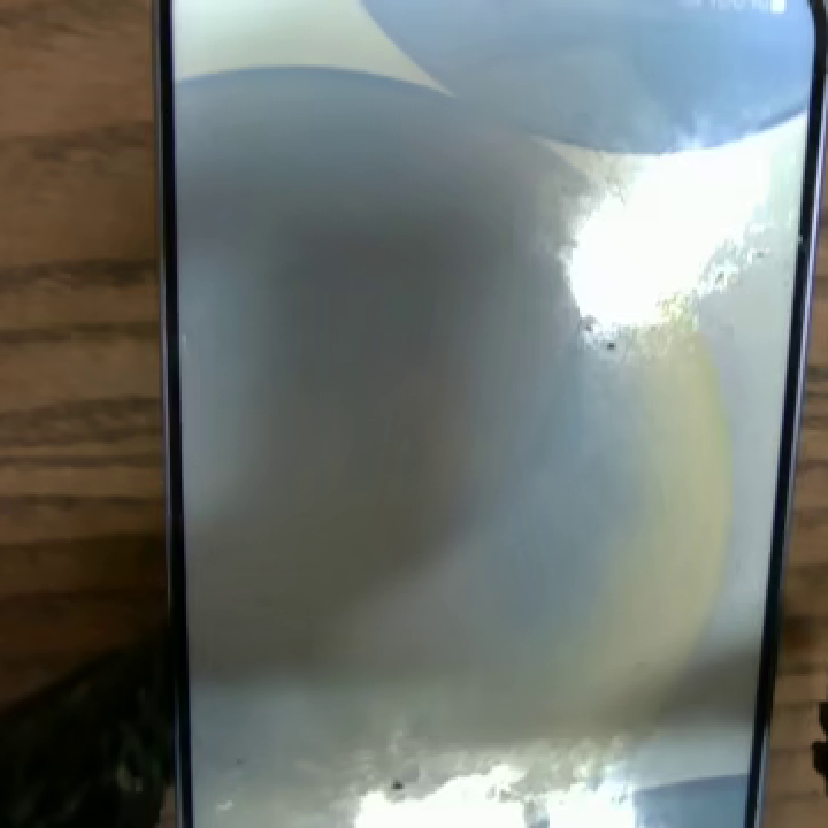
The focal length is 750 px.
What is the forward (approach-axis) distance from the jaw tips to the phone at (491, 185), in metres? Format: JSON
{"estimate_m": 0.021}
